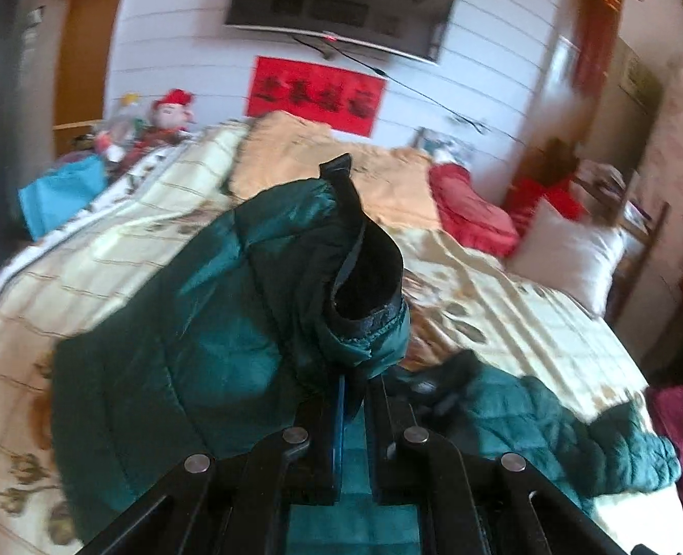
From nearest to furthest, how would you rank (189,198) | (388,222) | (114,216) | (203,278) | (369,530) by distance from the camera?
(203,278), (369,530), (114,216), (189,198), (388,222)

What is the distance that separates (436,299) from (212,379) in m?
0.515

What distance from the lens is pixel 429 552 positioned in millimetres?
41

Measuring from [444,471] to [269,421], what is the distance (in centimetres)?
9.5

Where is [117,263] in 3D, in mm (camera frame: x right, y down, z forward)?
(-400, -32, 461)

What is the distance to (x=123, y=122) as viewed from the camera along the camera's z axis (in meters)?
0.763

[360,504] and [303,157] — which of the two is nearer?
[360,504]

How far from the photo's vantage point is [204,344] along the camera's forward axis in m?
0.151

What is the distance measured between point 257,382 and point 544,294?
852 mm

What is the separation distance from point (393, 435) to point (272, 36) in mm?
1235

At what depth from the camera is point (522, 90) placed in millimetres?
989

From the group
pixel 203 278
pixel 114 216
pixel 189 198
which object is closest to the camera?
pixel 203 278

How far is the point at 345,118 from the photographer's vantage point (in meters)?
1.079

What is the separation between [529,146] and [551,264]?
1.944 feet

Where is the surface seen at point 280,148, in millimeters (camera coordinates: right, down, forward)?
(-187, -399, 902)

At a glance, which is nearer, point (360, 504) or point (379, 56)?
point (360, 504)

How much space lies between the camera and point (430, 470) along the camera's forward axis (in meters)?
0.061

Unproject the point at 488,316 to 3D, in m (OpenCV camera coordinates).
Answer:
(0.297, 0.075, 0.582)

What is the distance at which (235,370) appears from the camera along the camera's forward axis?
144mm

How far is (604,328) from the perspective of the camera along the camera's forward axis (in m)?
0.693

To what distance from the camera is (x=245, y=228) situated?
0.178 metres

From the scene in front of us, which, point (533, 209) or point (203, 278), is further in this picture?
point (533, 209)

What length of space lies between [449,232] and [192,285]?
922 mm
